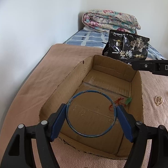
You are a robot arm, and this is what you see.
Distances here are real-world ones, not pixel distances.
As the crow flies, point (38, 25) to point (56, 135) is 16.0 inches.
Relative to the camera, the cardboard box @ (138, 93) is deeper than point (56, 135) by 4.6 inches.
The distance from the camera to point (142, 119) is 4.7 inches.
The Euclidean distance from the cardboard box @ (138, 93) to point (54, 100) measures 7.7 inches.
